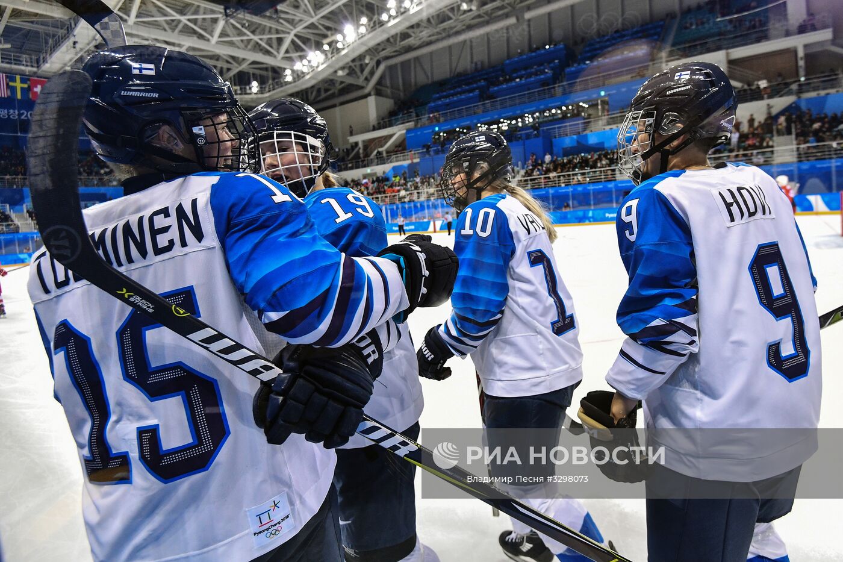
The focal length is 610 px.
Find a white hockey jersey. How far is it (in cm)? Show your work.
Position in the image: (718, 313)
Edges: (695, 171), (748, 477)
Apparent size = √((748 - 695)² + (477 - 171)²) = 311 px
Real size ≈ 66.4 cm
Depth = focal length × real size / apparent size = 610 × 66.4 / 311 = 130.2 cm
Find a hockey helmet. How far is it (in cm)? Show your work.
Position in the image: (675, 115)
Edges: (618, 158), (727, 77)
Apparent size = √((727 - 618)² + (158 - 77)²) = 136 px
Real size ≈ 32.5 cm
Depth = focal length × real size / apparent size = 610 × 32.5 / 136 = 145.8 cm
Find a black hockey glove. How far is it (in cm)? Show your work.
Position in the image: (318, 391)
Edges: (263, 429), (381, 351)
Apparent size = √((381 - 263)² + (429 - 351)²) = 141 px
Real size ≈ 23.8 cm
Depth = focal length × real size / apparent size = 610 × 23.8 / 141 = 103.0 cm
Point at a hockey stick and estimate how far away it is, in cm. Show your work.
Position in the image: (483, 421)
Edges: (474, 370), (495, 515)
Apparent size = √((495 - 474)² + (515 - 370)²) = 147 px
Real size ≈ 50.8 cm
Depth = focal length × real size / apparent size = 610 × 50.8 / 147 = 210.8 cm
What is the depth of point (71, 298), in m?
1.008
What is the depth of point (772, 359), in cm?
131.2
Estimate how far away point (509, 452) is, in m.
1.874
